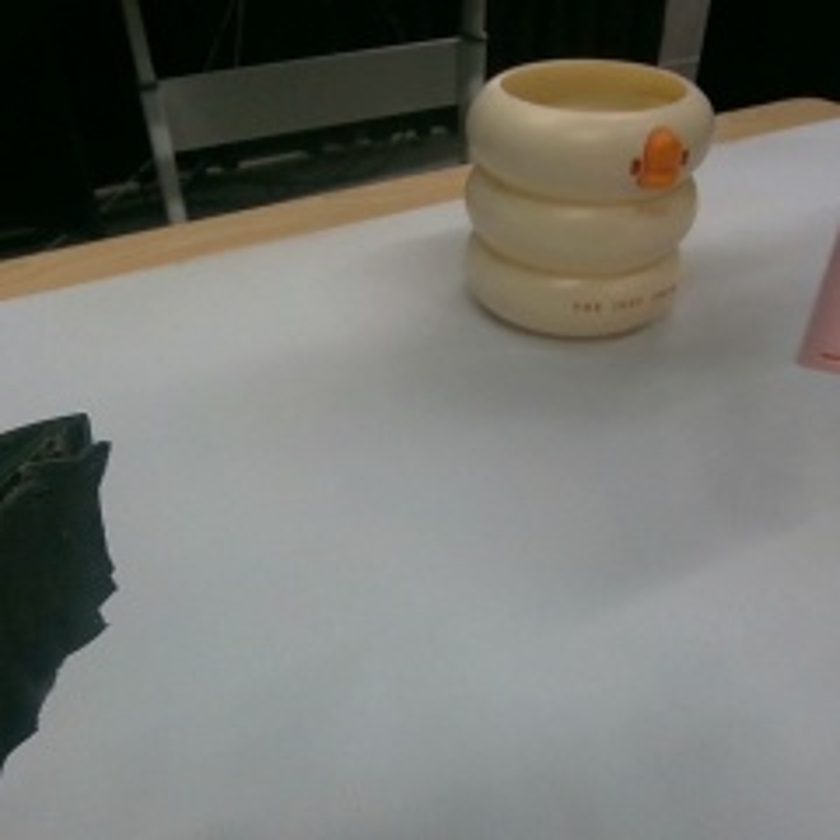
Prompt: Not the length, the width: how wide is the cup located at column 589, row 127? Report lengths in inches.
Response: That'd be about 3.8 in.

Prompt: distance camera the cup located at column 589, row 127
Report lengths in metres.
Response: About 0.287 m from the camera.

